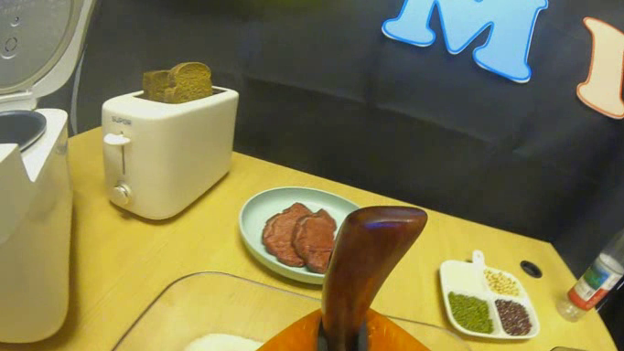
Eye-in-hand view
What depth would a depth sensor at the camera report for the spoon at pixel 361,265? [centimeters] 8.9 cm.
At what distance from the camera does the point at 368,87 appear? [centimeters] 60.0 cm.
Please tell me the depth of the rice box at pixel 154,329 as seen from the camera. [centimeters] 20.8 cm.
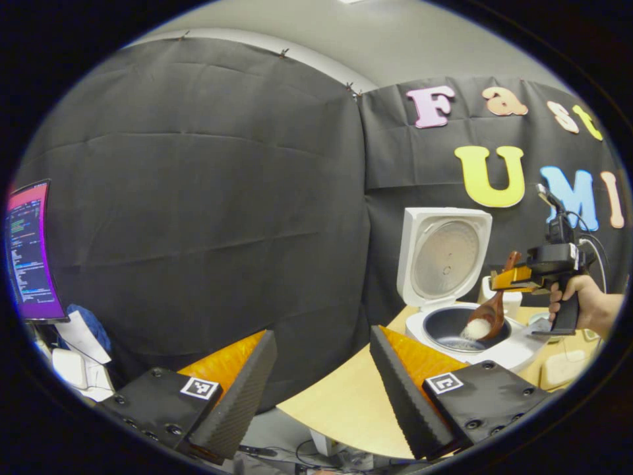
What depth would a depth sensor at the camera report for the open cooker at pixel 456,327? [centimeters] 43.3 cm.
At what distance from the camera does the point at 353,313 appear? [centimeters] 111.7 cm.
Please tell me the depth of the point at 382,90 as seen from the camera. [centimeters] 105.9 cm.
